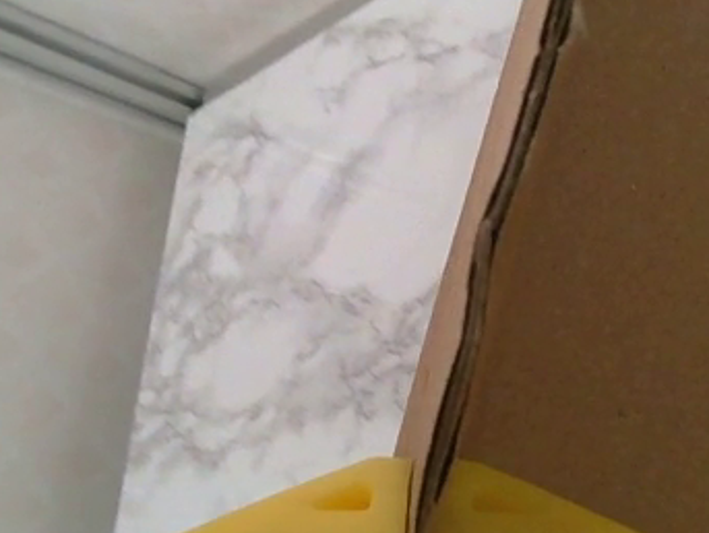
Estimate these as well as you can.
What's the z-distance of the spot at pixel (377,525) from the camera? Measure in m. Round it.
Somewhere near 0.07m.

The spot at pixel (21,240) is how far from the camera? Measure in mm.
Close to 574mm.

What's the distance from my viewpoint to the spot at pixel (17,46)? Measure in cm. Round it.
Maybe 57cm.

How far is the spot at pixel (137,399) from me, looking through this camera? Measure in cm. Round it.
The camera is 60cm from the spot at pixel (137,399).

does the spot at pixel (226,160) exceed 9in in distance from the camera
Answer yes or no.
Yes

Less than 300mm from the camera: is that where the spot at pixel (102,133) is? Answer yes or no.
No

